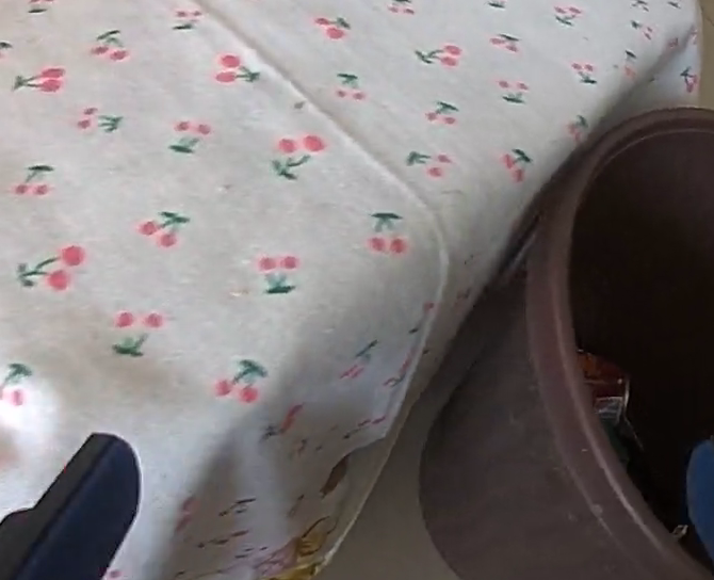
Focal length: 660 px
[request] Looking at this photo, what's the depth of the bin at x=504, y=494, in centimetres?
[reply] Its depth is about 30.1 centimetres.
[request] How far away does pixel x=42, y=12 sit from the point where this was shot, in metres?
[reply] 0.209 metres from the camera.
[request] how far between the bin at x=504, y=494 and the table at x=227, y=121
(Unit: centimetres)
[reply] Somewhere around 21.5 centimetres.
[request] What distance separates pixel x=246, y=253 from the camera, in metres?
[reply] Depth: 0.170 metres.
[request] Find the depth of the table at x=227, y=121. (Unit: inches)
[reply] The camera is 7.6 inches from the table at x=227, y=121.
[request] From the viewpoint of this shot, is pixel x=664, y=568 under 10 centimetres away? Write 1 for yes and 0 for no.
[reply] 0
